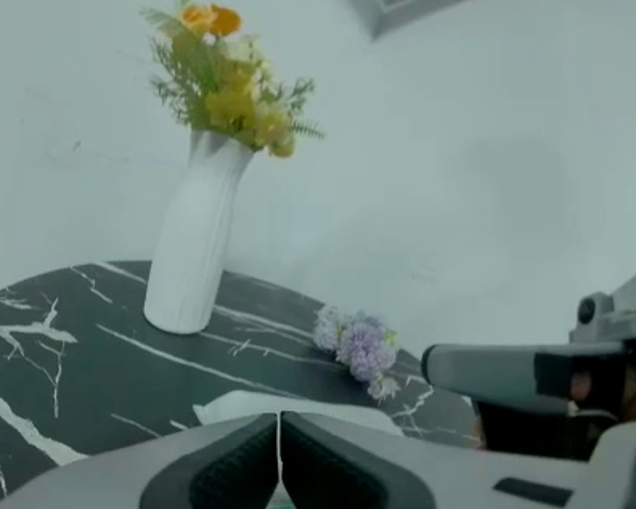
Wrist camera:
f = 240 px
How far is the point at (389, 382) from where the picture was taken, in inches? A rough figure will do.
approximately 13 inches
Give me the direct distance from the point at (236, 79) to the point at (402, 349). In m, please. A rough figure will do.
approximately 0.62 metres
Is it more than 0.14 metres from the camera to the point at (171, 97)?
yep
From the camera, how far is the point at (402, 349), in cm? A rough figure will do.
approximately 58 centimetres
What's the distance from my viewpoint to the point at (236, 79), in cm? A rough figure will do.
approximately 22 centimetres
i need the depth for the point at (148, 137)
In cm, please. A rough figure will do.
approximately 38 centimetres
